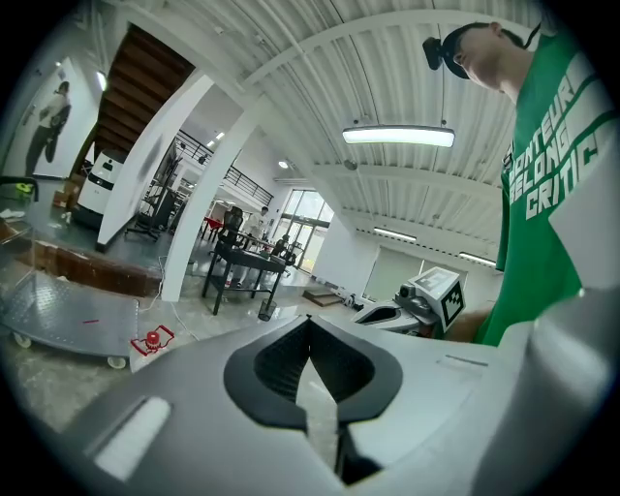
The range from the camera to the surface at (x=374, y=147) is 176.7 cm.
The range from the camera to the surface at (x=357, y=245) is 500.7 cm.
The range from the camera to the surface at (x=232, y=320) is 161.9 cm.
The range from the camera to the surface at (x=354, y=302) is 467.7 cm.
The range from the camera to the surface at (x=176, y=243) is 125.6 cm.
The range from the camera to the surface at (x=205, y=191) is 136.8 cm.
